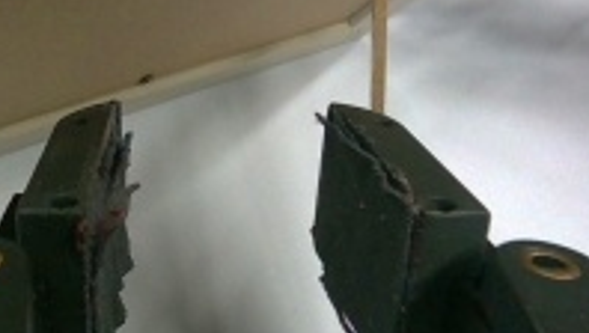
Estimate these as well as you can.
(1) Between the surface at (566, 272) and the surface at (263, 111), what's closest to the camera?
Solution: The surface at (566, 272), by the look of it.
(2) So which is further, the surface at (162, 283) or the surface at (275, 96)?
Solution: The farther one is the surface at (275, 96).
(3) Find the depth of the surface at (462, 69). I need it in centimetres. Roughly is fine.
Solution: I'd say 33cm.
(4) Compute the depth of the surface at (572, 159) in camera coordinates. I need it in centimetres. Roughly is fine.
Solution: That's 31cm.
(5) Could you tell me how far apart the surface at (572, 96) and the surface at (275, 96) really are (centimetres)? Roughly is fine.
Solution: Estimated: 15cm.
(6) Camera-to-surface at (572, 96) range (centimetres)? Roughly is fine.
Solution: Looks like 33cm.
